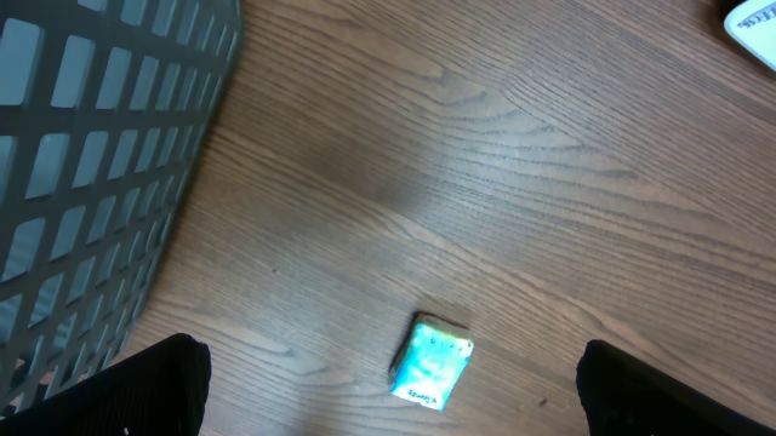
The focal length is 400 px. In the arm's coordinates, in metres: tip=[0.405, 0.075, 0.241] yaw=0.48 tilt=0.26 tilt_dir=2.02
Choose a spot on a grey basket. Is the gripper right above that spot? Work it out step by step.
Grey basket: at (117, 64)
Where the gripper would land: (388, 201)
Offset right in the image ~ -0.111 m
Offset up in the image ~ 0.081 m
Image right, in the arm's axes = (cos(yaw), sin(yaw)) = (cos(0.48), sin(0.48)) = (0.887, 0.462)
Image up, in the arm's axes = (-sin(yaw), cos(yaw)) = (-0.462, 0.887)
Move = offset right * image right + offset up * image up = -0.111 * (0.887, 0.462) + 0.081 * (-0.462, 0.887) = (-0.136, 0.021) m
Goal = tip + move = (0.405, 0.075) + (-0.136, 0.021) = (0.269, 0.096) m
Length of the move = sqrt((-0.136)**2 + 0.021**2) = 0.138 m
Lined up (within 0.02 m)? 0.138 >= 0.02, so no
